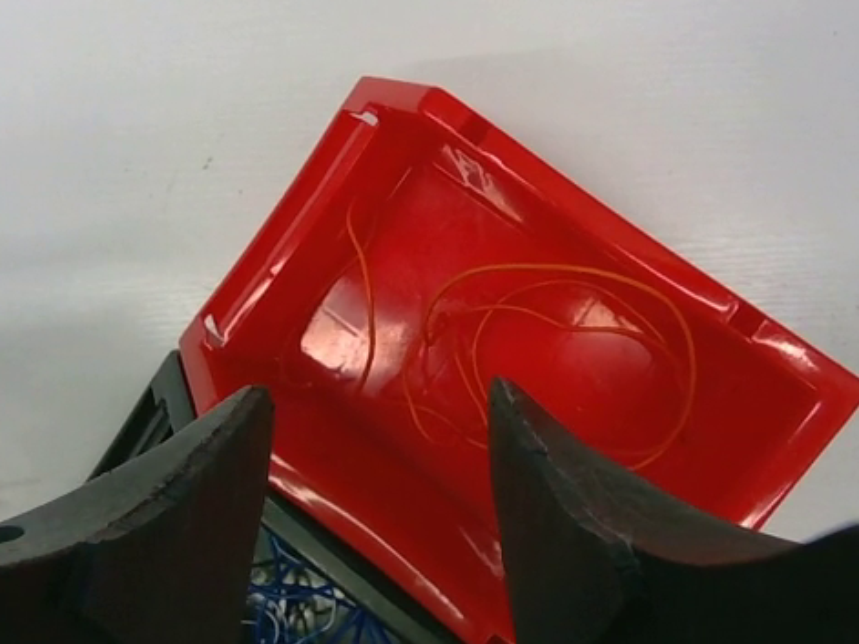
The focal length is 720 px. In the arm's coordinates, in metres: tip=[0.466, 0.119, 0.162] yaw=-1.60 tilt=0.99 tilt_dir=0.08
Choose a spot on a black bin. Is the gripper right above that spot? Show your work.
Black bin: pixel (294, 542)
Spot straight below the gripper: (446, 391)
Offset right in the picture ≈ -0.037 m
Offset up in the picture ≈ -0.042 m
Picture right, in the arm's axes = (cos(yaw), sin(yaw)) = (cos(-1.60), sin(-1.60)) = (-0.029, -1.000)
Picture up, in the arm's axes = (-sin(yaw), cos(yaw)) = (1.000, -0.029)
Move = offset right · picture right + offset up · picture up = -0.037 · (-0.029, -1.000) + (-0.042) · (1.000, -0.029) = (-0.041, 0.038) m
Goal = tip + move = (0.466, 0.119) + (-0.041, 0.038) = (0.425, 0.157) m
Distance to move = √((-0.041)² + 0.038²) = 0.056 m
Lined up (within 0.02 m)? 0.056 ≥ 0.02, so no
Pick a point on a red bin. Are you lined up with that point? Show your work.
Red bin: pixel (763, 413)
Spot straight below the gripper: (446, 391)
Offset right in the picture ≈ 0.093 m
Offset up in the picture ≈ -0.006 m
Picture right, in the arm's axes = (cos(yaw), sin(yaw)) = (cos(-1.60), sin(-1.60)) = (-0.029, -1.000)
Picture up, in the arm's axes = (-sin(yaw), cos(yaw)) = (1.000, -0.029)
Move = offset right · picture right + offset up · picture up = 0.093 · (-0.029, -1.000) + (-0.006) · (1.000, -0.029) = (-0.009, -0.093) m
Goal = tip + move = (0.466, 0.119) + (-0.009, -0.093) = (0.457, 0.026) m
Distance to move = √((-0.009)² + (-0.093)²) = 0.093 m
Lined up (within 0.02 m)? 0.093 ≥ 0.02, so no
